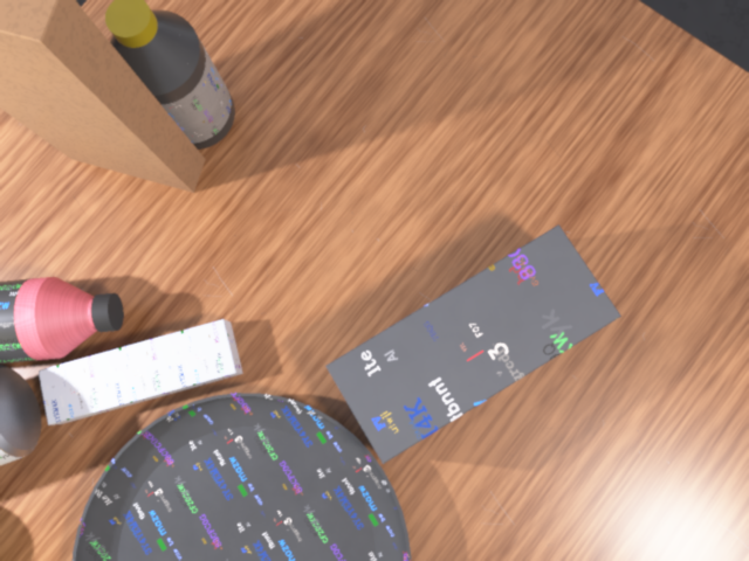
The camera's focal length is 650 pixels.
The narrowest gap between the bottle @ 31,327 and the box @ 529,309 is 170 millimeters.
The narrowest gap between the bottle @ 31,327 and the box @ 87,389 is 5 millimeters.
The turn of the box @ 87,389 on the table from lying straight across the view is 15°.
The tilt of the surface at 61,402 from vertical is 90°.
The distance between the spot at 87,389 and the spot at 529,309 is 347 millimeters.
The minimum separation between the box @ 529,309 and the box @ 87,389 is 74 millimeters.
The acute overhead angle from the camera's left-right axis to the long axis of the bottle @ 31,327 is 5°.
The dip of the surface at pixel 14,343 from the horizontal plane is 40°.
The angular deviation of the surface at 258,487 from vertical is 90°.
